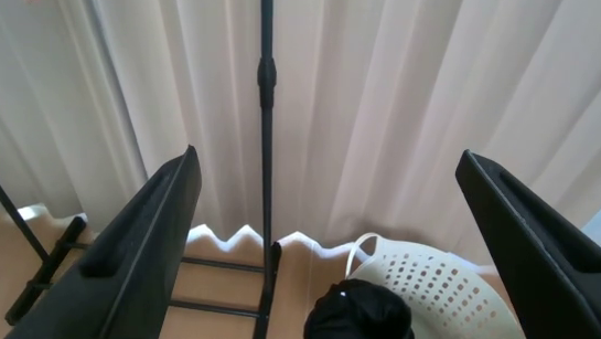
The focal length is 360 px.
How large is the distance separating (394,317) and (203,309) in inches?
25.01

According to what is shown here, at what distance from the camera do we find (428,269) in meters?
1.05

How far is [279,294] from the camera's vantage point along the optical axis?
1.22m

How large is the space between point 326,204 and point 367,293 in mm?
406

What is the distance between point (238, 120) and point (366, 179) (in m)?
0.43

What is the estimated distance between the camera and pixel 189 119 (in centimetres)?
100.9

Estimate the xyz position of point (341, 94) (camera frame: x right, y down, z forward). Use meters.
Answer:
(0.104, -0.189, 0.915)

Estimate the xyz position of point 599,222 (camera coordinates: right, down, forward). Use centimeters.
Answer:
(90.3, 16.0, 105.9)

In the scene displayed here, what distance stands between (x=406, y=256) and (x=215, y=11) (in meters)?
0.81

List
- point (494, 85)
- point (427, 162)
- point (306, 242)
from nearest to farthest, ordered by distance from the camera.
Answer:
1. point (494, 85)
2. point (427, 162)
3. point (306, 242)

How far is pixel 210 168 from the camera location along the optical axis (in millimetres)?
1088

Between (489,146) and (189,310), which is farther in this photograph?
(189,310)

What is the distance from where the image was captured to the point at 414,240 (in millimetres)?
1314

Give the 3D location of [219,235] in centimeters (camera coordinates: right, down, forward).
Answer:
(-29.6, 24.6, 131.9)

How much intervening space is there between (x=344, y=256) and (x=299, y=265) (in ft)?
0.59

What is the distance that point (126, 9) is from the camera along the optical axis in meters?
0.80

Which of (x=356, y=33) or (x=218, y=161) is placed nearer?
(x=356, y=33)

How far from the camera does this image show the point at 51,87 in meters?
0.95

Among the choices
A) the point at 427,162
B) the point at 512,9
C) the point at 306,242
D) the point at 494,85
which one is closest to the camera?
the point at 512,9

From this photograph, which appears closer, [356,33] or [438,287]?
[356,33]

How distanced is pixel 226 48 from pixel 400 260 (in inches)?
29.44

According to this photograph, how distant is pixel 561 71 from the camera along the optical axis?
0.79 meters

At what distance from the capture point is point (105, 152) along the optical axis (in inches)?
44.77
